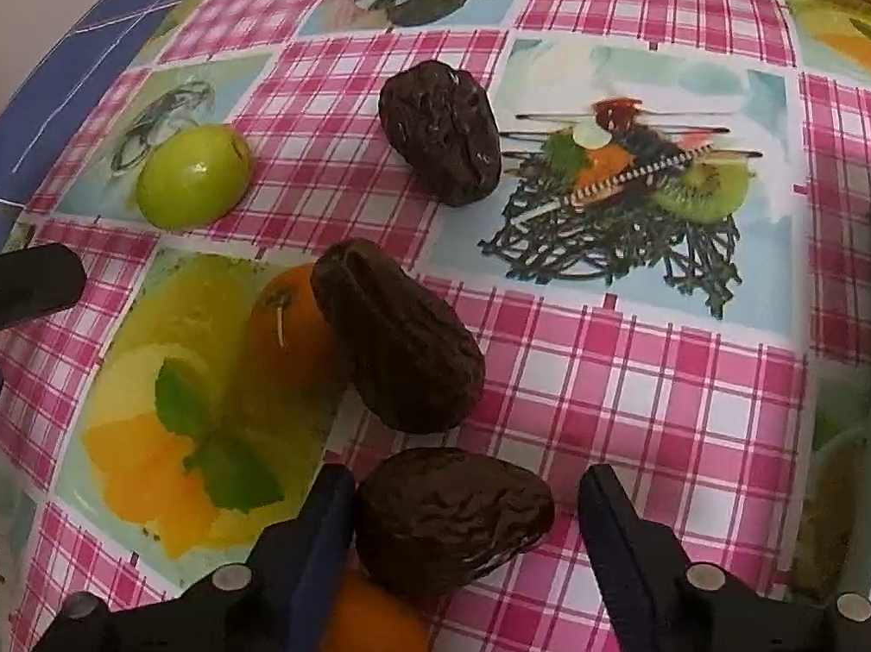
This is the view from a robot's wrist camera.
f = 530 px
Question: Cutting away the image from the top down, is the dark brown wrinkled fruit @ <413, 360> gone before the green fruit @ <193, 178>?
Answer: No.

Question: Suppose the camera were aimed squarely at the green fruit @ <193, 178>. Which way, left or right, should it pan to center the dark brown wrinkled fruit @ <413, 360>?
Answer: Right.

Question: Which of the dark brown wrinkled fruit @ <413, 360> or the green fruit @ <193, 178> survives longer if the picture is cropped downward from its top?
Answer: The dark brown wrinkled fruit.

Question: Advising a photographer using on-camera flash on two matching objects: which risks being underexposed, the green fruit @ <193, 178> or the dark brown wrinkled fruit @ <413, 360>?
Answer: The green fruit.

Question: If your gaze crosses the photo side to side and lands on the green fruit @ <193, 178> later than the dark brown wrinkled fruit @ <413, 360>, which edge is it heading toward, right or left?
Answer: Left.

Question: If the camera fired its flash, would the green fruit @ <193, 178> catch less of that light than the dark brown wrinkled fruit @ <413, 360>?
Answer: Yes.

